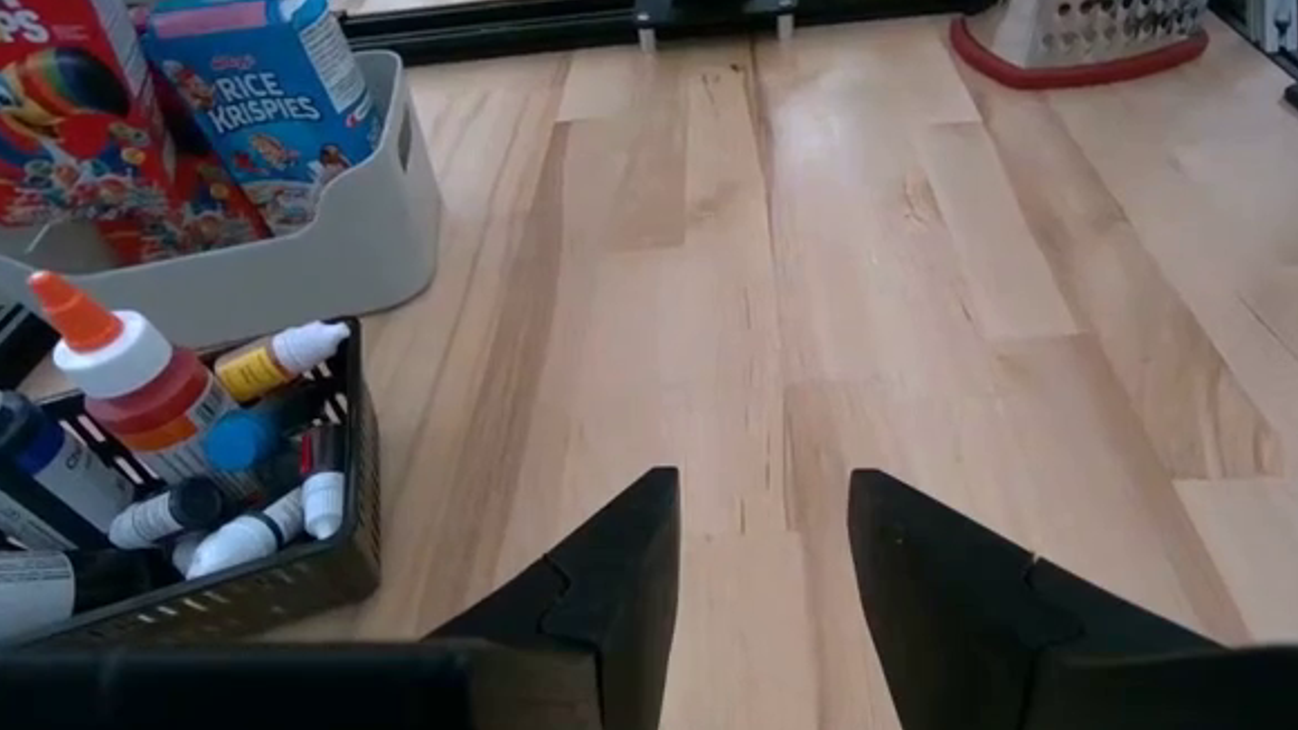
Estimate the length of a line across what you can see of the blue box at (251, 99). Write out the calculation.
Actual size ≈ 8.6 cm
Endpoints: (197, 134), (346, 38)
Size in the image = sqrt((346 - 197)^2 + (134 - 38)^2) = 177 px
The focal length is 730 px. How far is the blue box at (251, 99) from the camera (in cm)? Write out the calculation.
Depth = focal length * actual size / size in the image = 730 * 8.6 / 177 = 35.5 cm
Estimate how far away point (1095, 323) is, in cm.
32.6
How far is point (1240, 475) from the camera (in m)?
0.267
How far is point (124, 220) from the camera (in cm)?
35.4
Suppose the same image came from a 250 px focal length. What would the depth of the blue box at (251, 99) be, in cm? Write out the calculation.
Depth = focal length * actual size / size in the image = 250 * 8.6 / 177 = 12.1 cm
